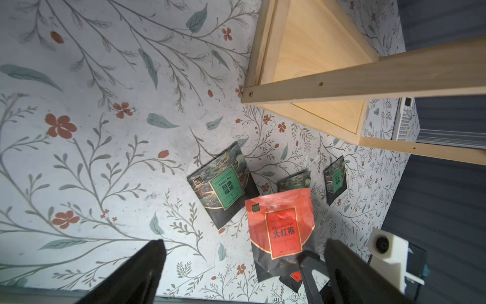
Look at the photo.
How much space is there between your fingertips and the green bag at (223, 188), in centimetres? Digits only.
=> 13.7
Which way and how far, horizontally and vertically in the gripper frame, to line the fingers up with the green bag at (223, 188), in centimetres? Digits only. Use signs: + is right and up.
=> (-2.6, -5.6)
